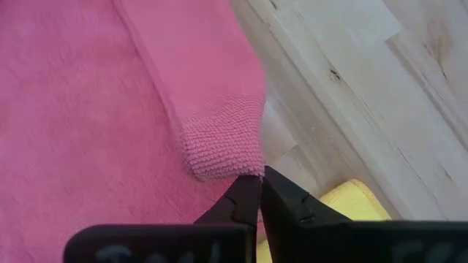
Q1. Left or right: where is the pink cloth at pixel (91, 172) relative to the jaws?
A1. Left, I think.

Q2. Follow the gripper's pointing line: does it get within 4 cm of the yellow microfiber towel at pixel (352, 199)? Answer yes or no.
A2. No.

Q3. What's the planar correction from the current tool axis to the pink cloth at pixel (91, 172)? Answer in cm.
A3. The gripper should go 10.7 cm left and 2.4 cm down.

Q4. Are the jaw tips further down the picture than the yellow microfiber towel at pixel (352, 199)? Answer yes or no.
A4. No.

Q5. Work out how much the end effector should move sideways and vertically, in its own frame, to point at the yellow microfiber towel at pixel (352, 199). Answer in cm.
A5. You'd move 7.1 cm right and 4.7 cm down.

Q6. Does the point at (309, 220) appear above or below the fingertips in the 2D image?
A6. The point at (309, 220) appears below the fingertips in the 2D image.

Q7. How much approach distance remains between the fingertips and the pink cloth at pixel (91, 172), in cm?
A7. Around 4.3 cm forward.

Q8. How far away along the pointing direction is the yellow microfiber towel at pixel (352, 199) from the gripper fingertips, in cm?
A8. 4.4 cm from the fingertips.

